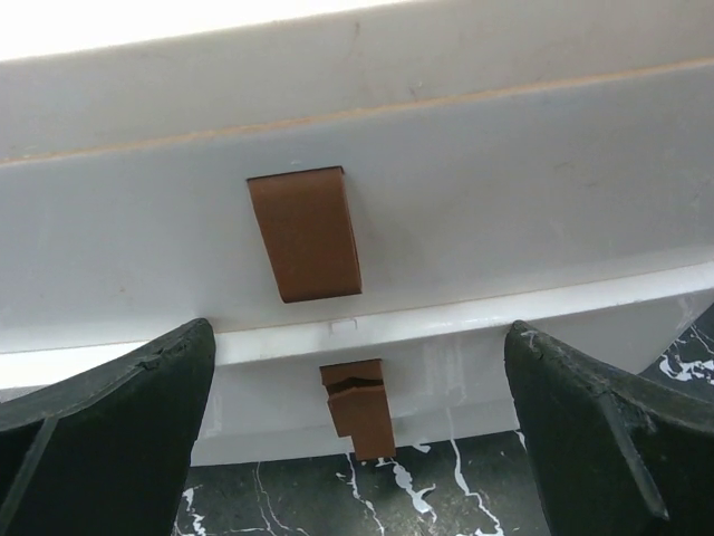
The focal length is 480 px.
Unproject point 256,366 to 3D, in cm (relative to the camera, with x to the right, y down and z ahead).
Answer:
(-3.2, 3.1, 15.3)

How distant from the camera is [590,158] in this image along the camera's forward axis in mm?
106

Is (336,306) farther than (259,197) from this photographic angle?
Yes

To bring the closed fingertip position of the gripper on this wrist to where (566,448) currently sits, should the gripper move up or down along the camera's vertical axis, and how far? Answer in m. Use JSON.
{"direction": "down", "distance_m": 0.020}

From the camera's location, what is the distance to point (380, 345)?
5.82 inches

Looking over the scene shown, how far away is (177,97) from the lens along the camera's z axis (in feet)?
0.29

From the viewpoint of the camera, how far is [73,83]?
85 millimetres

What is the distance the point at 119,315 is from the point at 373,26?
0.353 ft

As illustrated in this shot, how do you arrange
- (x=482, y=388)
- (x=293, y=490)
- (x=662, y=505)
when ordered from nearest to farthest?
(x=662, y=505) → (x=482, y=388) → (x=293, y=490)

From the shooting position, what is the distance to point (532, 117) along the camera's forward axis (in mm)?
97

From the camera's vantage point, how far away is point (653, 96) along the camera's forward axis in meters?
0.09

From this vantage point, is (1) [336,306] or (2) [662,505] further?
(1) [336,306]

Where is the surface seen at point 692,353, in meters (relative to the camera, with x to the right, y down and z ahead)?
(0.204, 0.052, 0.285)

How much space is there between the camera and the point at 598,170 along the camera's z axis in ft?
0.36

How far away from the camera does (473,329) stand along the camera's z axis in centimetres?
14.6

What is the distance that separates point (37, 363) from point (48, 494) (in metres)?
0.10

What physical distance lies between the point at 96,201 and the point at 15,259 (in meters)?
0.03

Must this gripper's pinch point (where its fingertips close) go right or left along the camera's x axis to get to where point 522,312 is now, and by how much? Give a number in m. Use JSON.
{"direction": "right", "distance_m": 0.050}

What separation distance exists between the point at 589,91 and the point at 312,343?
0.10m

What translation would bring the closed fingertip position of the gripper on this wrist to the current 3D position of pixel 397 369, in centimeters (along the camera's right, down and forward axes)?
(1.3, 1.5, 1.5)

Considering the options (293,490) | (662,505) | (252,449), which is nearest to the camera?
(662,505)

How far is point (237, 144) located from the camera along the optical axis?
0.10 meters

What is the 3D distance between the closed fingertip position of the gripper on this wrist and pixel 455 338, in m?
0.03

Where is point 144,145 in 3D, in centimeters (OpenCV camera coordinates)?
(-4.2, -2.4, 9.6)

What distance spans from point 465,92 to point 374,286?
0.06 meters

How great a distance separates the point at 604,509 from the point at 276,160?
9.2 centimetres

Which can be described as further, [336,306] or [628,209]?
[336,306]
